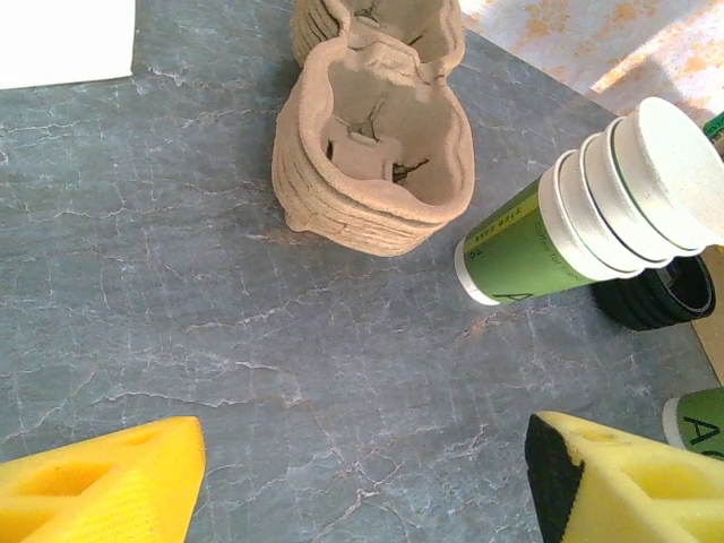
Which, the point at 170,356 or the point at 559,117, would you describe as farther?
the point at 559,117

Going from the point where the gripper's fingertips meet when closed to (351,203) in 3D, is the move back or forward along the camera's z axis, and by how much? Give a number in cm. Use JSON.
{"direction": "forward", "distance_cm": 12.8}

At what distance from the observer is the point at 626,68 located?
0.56 meters

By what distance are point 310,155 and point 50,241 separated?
0.14 m

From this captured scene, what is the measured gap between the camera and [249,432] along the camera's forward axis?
23.9 cm

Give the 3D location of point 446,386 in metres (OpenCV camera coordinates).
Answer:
(0.063, 0.080, 0.311)

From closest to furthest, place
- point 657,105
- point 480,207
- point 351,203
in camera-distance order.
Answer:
point 351,203 → point 657,105 → point 480,207

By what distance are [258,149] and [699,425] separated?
43.7cm

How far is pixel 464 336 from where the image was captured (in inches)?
13.17

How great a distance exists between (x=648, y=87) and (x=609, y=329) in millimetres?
375

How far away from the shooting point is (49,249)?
8.75 inches

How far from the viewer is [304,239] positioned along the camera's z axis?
29.6 cm

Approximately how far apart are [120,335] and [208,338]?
44mm

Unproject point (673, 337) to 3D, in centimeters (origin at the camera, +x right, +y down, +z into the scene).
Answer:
(34.2, 7.0, 47.5)

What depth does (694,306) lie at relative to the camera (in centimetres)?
39.7

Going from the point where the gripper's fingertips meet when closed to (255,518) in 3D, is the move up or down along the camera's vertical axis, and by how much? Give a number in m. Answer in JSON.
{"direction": "down", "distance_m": 0.091}

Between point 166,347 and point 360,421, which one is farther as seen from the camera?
point 360,421

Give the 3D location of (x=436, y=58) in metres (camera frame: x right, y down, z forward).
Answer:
(0.053, -0.143, 0.296)

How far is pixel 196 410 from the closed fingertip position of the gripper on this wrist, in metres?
0.17

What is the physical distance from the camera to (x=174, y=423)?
8.5 centimetres

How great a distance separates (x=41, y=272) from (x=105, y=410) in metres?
0.07

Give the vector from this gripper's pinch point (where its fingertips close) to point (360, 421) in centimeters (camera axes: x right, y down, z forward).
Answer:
(0.1, 5.6, 17.8)

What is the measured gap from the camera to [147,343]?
23.0 centimetres

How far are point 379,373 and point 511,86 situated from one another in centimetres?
37.2

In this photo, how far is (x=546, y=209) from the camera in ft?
0.88

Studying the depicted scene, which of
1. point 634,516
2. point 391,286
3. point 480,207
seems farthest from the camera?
point 480,207

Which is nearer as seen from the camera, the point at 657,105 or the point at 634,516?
the point at 634,516
